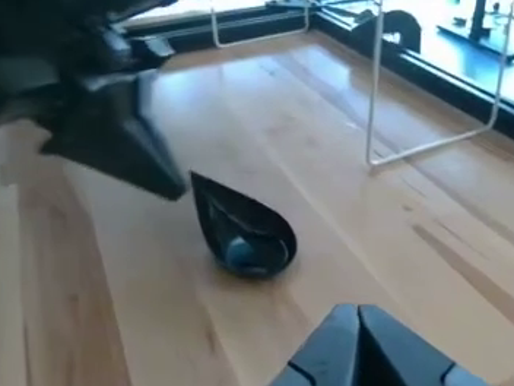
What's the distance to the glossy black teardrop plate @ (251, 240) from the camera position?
11.0 inches

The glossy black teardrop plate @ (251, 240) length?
2.5 inches

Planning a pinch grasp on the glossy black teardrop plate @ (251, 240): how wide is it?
1.7 inches

